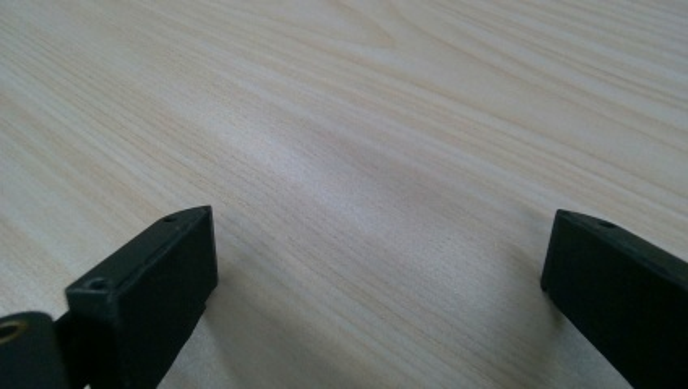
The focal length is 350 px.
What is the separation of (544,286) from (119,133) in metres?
0.144

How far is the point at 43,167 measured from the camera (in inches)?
4.55

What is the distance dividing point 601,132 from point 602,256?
76mm

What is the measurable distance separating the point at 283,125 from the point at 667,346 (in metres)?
0.111

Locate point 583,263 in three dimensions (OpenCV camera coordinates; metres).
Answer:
(0.051, 0.015, 0.075)

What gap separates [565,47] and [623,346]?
123 millimetres

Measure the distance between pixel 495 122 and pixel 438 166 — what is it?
0.096ft

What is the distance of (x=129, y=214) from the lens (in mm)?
108

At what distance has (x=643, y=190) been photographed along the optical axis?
0.114 meters

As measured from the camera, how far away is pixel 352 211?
0.109 meters

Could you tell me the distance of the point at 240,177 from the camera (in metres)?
0.114

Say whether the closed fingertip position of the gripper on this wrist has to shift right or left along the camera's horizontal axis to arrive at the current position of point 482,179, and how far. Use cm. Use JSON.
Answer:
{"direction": "right", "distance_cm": 3.7}

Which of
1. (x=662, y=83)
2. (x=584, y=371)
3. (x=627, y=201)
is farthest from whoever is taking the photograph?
(x=662, y=83)

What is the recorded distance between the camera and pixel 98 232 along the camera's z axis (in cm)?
10.5

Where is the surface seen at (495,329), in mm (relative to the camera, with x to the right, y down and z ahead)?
(41, 37, 94)

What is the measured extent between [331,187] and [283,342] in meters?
0.048

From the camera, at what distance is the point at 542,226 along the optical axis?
108 millimetres

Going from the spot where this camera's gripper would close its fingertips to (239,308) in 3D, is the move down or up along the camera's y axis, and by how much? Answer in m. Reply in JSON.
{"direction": "down", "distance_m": 0.025}

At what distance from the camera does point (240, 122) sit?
0.124m

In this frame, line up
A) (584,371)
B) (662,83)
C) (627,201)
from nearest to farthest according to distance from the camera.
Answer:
(584,371)
(627,201)
(662,83)

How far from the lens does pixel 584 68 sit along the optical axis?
0.138 metres

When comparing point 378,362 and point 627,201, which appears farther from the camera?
point 627,201

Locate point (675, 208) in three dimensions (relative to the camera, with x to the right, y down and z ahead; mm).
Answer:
(105, 5, 111)

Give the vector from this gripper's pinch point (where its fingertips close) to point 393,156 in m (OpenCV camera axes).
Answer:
(0.008, -0.019, 0.006)

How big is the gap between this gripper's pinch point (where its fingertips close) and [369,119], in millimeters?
36

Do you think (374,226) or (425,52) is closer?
(374,226)
